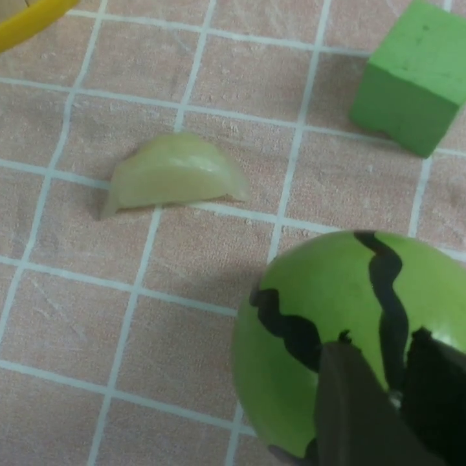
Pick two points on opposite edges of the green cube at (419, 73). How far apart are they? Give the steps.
True size ≈ 3.5 cm
Opposite edges: (379, 46), (465, 103)
Size in the image = √((465 - 379)² + (103 - 46)²) = 103 px
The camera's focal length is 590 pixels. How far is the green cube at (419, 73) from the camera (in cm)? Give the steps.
Depth = focal length · true size / size in the image = 590 · 3.5 / 103 = 20.0 cm
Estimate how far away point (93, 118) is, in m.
0.25
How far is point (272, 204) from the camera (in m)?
0.23
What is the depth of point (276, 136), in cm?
24.0
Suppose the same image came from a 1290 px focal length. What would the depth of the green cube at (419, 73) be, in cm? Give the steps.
Depth = focal length · true size / size in the image = 1290 · 3.5 / 103 = 43.8 cm
